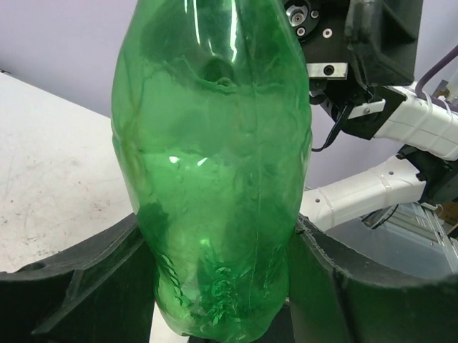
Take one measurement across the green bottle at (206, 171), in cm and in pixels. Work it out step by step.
Physical size ≈ 5.3 cm
Edge pixels: (122, 171), (305, 171)
Size in the image = 305 − 122 = 183 px
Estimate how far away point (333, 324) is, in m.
0.066
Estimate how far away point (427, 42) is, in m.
0.614
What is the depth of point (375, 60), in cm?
12.6
